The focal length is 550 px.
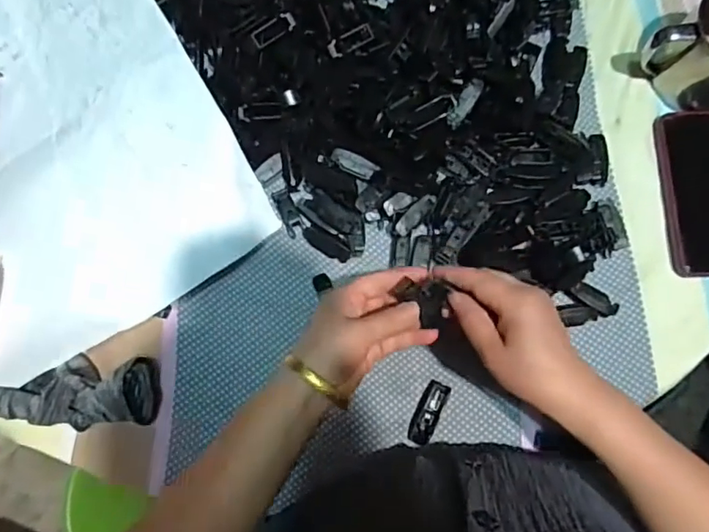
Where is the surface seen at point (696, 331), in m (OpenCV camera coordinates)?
(0.315, 0.060, 0.506)

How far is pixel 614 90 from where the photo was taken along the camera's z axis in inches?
21.62

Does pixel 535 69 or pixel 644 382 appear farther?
pixel 535 69

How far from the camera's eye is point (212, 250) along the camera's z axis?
49.0cm

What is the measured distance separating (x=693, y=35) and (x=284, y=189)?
38.5 centimetres

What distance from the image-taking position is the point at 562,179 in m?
0.51

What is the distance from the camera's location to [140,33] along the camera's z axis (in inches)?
20.37

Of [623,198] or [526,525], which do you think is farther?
[623,198]

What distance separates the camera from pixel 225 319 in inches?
20.47

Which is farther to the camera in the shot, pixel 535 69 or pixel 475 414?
pixel 535 69

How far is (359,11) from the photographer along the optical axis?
1.724 ft

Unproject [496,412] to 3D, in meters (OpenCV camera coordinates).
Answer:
(0.128, 0.131, 0.495)

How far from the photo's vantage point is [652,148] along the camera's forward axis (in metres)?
0.53

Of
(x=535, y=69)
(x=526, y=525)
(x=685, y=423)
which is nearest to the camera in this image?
(x=526, y=525)

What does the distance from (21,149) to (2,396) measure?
23.2 cm

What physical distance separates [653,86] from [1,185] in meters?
0.64

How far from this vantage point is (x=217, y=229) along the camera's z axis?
1.605 feet

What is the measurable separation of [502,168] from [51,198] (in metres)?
0.42

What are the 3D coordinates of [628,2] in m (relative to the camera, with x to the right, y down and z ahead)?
(0.283, -0.272, 0.561)

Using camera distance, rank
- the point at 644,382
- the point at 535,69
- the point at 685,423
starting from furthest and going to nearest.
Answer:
the point at 685,423 → the point at 535,69 → the point at 644,382

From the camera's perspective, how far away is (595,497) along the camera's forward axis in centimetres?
39.7

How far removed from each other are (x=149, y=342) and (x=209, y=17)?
0.31 meters

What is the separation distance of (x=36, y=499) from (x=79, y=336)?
3.467 ft
